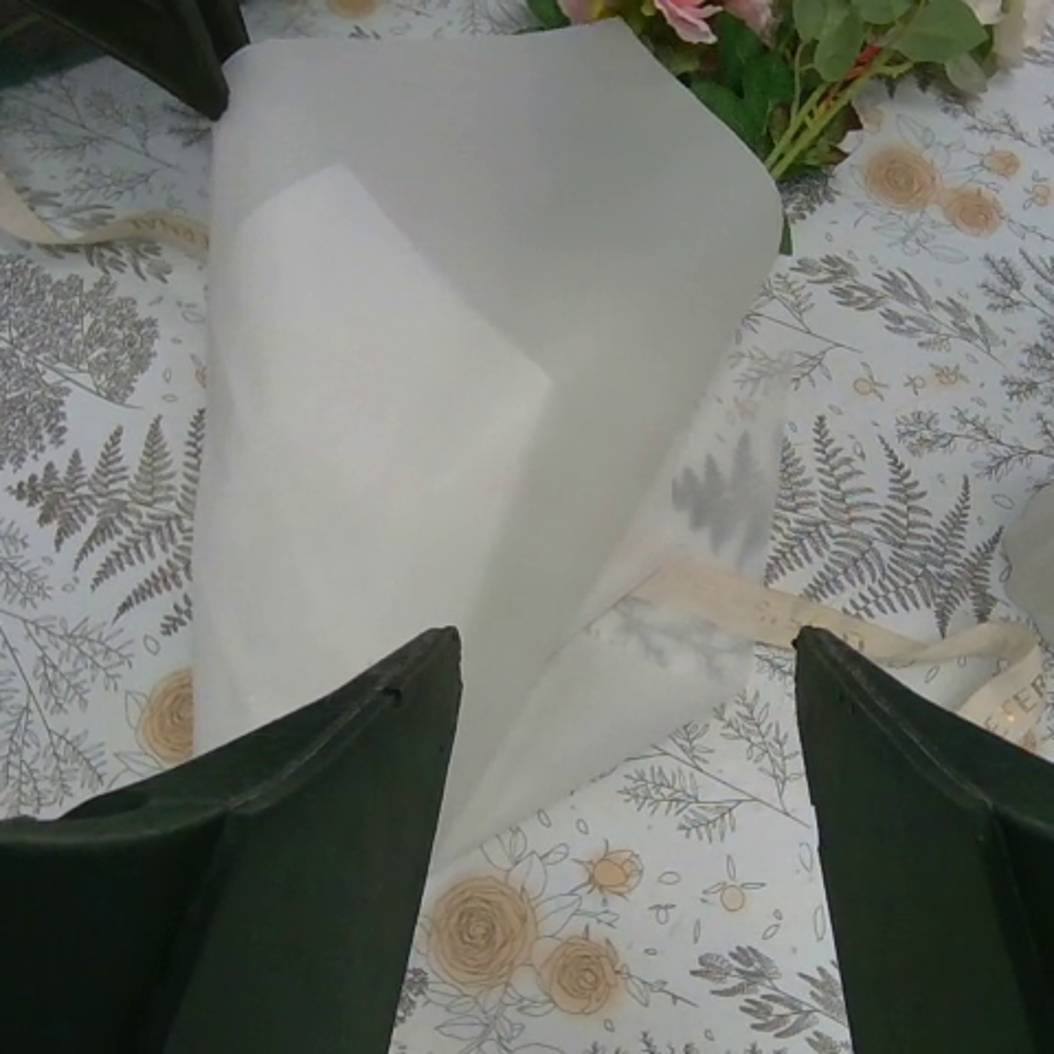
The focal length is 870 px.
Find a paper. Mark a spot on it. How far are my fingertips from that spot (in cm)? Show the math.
Where the fingertips would meet: pixel (625, 648), depth: about 14.9 cm
Paper: pixel (492, 251), depth: about 34.4 cm
Ahead = object depth - fingertip depth = 34.4 - 14.9 = 19.5 cm
Right of the fingertips: about -5.5 cm
Down from the fingertips: about -13.3 cm
Total distance = sqrt(ahead^2 + right^2 + down^2) = sqrt(19.5^2 + (-5.5)^2 + (-13.3)^2) = 24.2 cm
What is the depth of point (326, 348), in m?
0.317
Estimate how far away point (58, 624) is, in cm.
36.0
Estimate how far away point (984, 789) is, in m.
0.079
